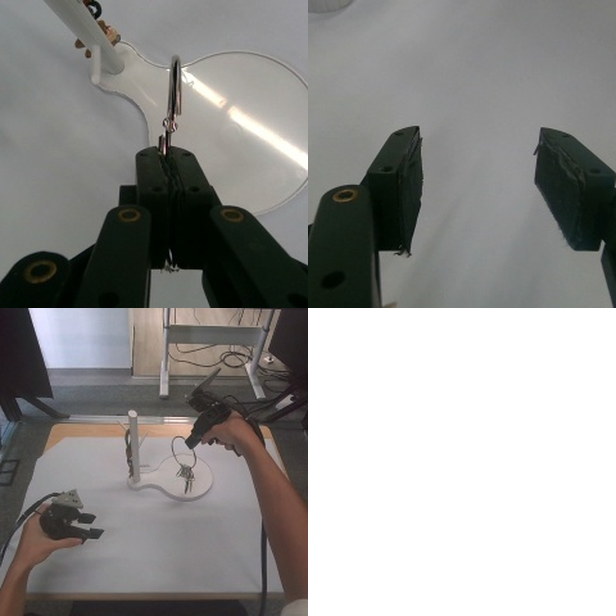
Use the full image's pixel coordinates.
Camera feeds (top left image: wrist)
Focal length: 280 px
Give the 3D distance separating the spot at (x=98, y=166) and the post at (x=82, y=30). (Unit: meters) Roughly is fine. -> Around 0.15 m, point to point.
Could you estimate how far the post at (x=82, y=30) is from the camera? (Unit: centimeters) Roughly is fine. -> 21 cm from the camera.
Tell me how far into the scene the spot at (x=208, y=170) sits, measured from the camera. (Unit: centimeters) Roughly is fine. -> 29 cm.
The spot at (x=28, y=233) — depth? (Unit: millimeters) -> 331 mm from the camera.
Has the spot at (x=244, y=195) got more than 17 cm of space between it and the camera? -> yes
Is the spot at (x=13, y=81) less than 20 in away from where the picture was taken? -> yes
